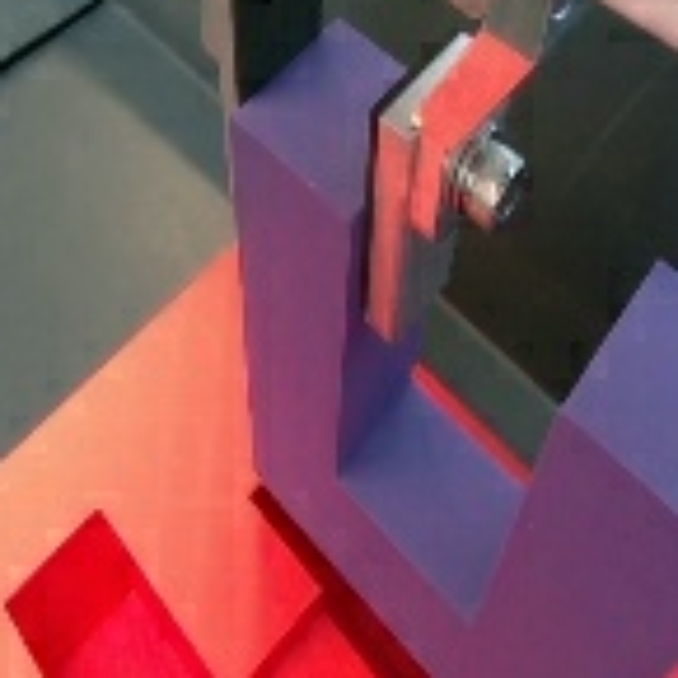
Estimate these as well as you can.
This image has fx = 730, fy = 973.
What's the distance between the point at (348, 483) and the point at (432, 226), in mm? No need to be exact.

75 mm.

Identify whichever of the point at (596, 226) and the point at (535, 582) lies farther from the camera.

The point at (596, 226).

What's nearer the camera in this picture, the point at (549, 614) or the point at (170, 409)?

The point at (549, 614).

